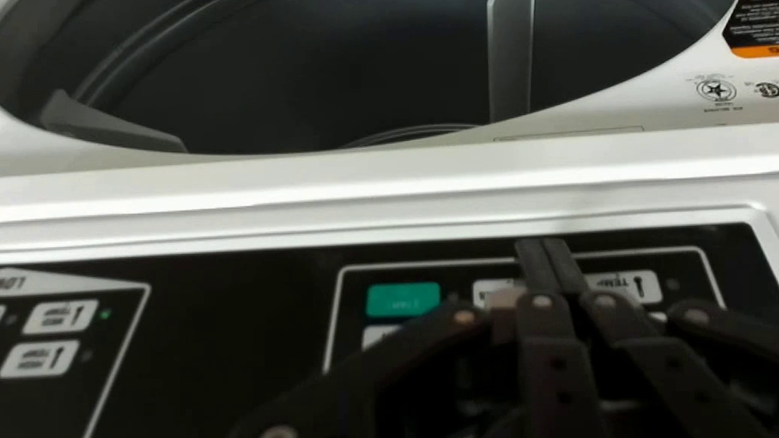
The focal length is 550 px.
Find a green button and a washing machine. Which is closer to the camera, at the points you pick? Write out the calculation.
Green button: pixel (395, 299), depth ≈ 18.5 cm
Washing machine: pixel (277, 127), depth ≈ 82.1 cm
Depths: 18.5 < 82.1
Closer to the camera: green button
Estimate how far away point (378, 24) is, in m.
0.767
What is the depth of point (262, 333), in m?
0.180
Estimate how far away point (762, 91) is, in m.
0.263
